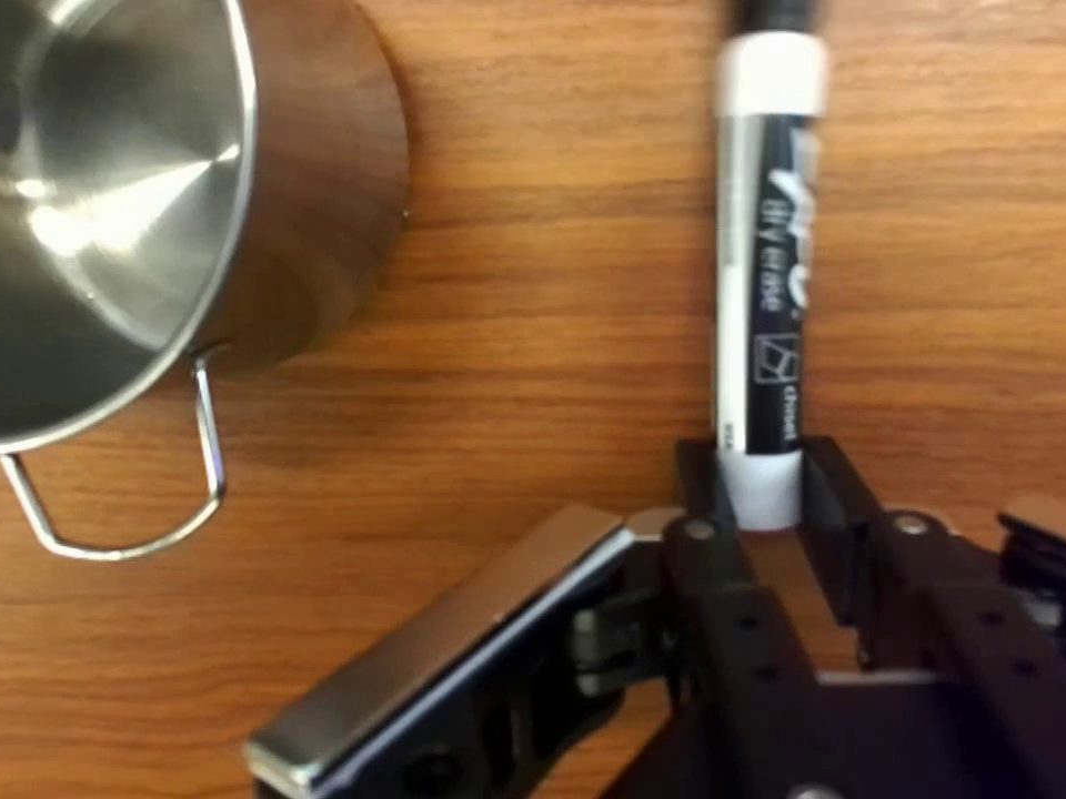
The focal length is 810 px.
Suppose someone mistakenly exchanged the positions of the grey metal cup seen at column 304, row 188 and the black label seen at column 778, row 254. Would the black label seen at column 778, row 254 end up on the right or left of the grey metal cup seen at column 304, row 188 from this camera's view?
left
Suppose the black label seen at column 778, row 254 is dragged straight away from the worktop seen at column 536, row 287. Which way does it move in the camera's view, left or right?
right
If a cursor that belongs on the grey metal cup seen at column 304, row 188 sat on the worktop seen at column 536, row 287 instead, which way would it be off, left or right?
right
